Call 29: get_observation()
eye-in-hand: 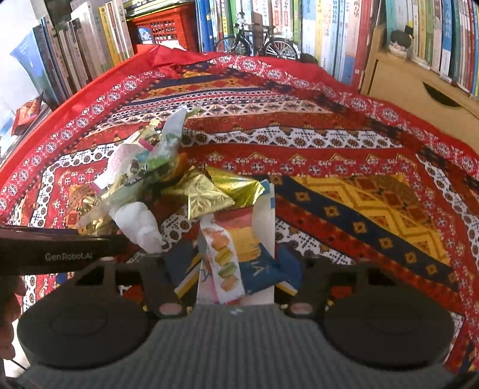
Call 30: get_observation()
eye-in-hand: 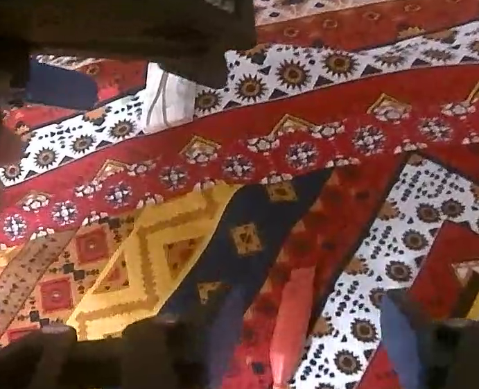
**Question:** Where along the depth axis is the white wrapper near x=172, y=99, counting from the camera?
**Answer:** ~26.7 centimetres

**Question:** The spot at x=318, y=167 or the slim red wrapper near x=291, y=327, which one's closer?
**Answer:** the slim red wrapper near x=291, y=327

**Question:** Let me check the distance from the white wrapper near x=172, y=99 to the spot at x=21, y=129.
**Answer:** ~10.2 centimetres

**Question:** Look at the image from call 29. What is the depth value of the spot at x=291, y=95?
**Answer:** ~32.0 centimetres

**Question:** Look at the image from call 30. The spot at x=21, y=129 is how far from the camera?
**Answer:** ~29.4 centimetres

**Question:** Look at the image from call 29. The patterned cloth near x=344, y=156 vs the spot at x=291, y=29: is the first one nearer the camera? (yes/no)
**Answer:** yes

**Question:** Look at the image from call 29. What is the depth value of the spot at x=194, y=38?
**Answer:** ~41.9 centimetres

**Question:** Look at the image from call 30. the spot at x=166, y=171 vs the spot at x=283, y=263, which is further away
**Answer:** the spot at x=166, y=171

